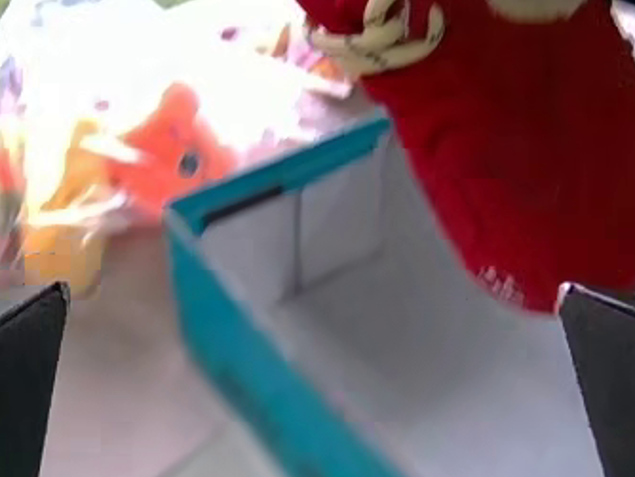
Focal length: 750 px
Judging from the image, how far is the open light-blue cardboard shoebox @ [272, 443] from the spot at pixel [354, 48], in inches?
About 7.1 in

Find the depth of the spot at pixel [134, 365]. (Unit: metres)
About 0.344 m

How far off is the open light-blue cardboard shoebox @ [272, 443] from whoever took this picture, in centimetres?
About 31.4 cm

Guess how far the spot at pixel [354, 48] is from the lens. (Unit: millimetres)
About 199 mm

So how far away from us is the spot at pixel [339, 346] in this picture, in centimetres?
About 36.8 cm

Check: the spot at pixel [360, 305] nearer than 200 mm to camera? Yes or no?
No

